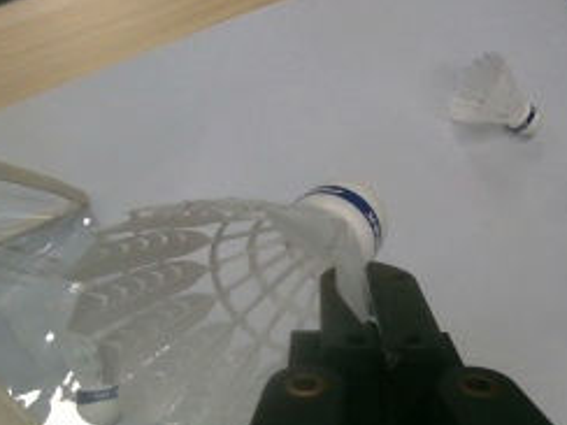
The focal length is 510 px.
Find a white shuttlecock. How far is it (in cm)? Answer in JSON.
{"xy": [486, 98], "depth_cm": 44.6}
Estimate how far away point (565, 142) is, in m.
0.477
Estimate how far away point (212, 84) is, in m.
0.408
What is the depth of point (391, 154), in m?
0.428
